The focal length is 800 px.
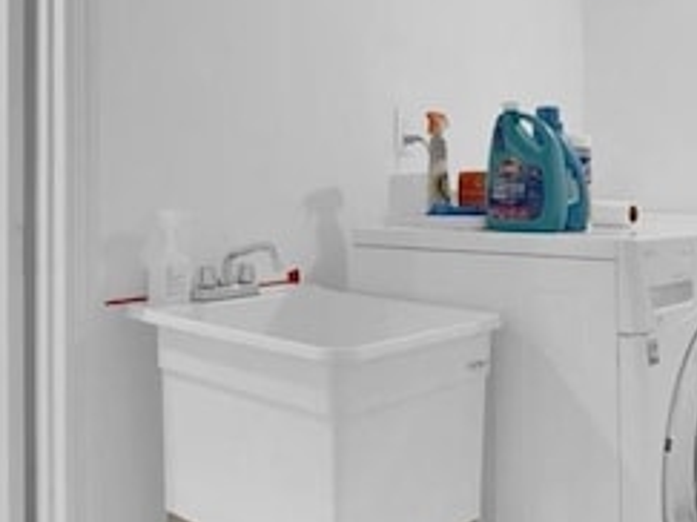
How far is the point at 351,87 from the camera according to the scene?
213 cm

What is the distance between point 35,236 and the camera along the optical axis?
1677 millimetres

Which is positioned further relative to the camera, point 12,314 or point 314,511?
point 12,314

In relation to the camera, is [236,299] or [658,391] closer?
[658,391]

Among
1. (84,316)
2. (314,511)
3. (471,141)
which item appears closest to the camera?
(314,511)

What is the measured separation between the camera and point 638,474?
1.48m

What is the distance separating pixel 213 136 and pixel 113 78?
0.89 feet

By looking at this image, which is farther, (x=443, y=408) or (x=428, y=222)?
(x=428, y=222)

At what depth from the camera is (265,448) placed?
4.78 ft

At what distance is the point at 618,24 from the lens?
2.93 m

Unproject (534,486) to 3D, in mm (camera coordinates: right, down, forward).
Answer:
(373, 433, 1626)

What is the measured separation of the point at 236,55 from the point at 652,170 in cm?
175

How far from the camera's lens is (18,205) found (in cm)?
165

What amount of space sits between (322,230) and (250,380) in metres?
0.72

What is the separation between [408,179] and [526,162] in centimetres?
43

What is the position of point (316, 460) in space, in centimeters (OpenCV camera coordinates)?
(-5, 31, 136)

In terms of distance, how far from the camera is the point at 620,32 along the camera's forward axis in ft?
9.61

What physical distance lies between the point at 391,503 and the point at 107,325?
0.67 m

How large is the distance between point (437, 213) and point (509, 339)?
45 cm

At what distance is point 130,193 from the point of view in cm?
169

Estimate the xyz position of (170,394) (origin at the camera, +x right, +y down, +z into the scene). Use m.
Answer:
(-0.34, 0.25, 1.65)

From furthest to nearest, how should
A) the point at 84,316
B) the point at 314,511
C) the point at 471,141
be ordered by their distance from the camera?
1. the point at 471,141
2. the point at 84,316
3. the point at 314,511

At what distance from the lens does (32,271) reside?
1.69m
